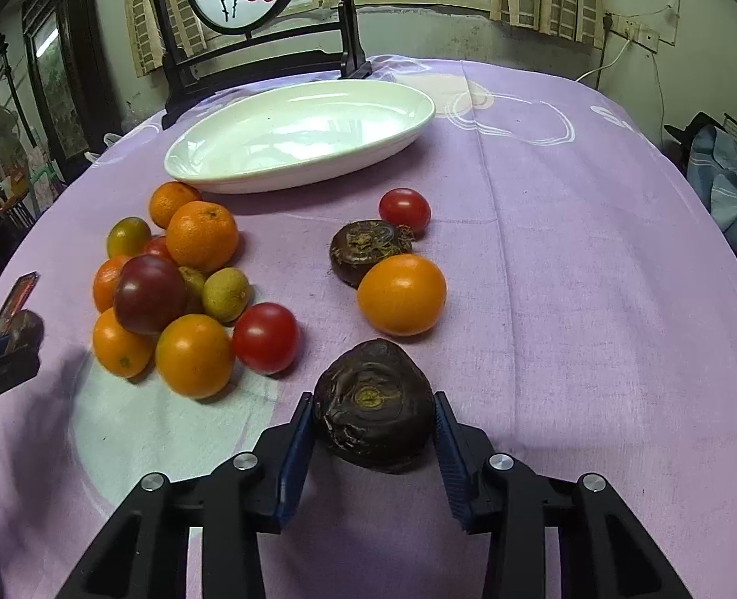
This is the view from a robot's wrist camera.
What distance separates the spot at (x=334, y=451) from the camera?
Around 100 mm.
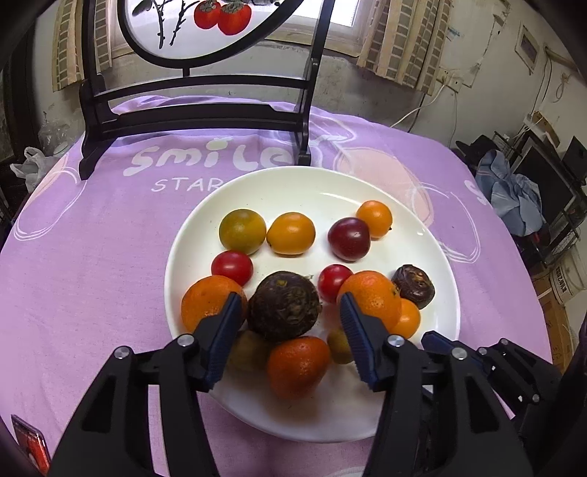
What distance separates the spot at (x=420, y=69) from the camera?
Around 545 mm.
